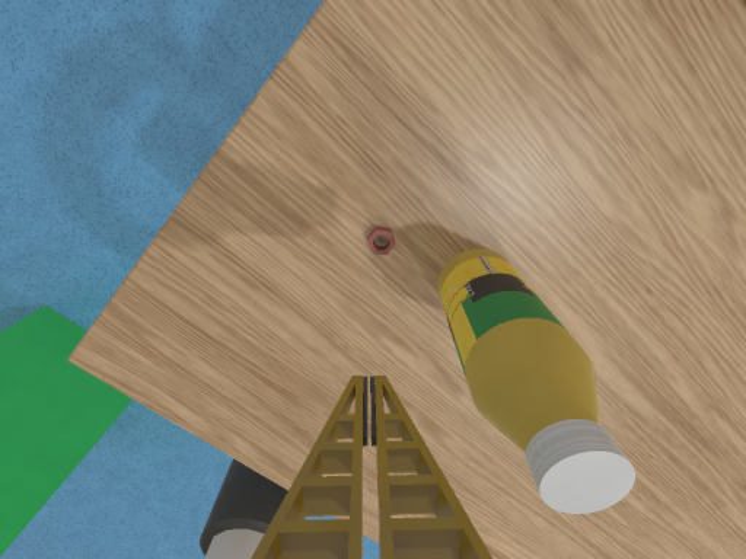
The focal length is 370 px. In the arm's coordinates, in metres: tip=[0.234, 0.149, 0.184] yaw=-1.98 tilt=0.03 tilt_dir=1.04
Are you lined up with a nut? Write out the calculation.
Nut: at (385, 248)
Where the gripper would land: (373, 262)
Offset right in the picture ~ 0.008 m
Offset up in the picture ~ 0.012 m
Picture right, in the arm's axes = (cos(yaw), sin(yaw)) = (cos(-1.98), sin(-1.98)) = (-0.398, -0.917)
Picture up, in the arm's axes = (-sin(yaw), cos(yaw)) = (0.917, -0.398)
Move = offset right * picture right + offset up * picture up = 0.008 * (-0.398, -0.917) + 0.012 * (0.917, -0.398) = (0.008, -0.012) m
Goal = tip + move = (0.234, 0.149) + (0.008, -0.012) = (0.242, 0.137) m
Length of the move = sqrt(0.008**2 + (-0.012)**2) = 0.014 m
Lined up (within 0.02 m)? 0.014 < 0.02, so yes
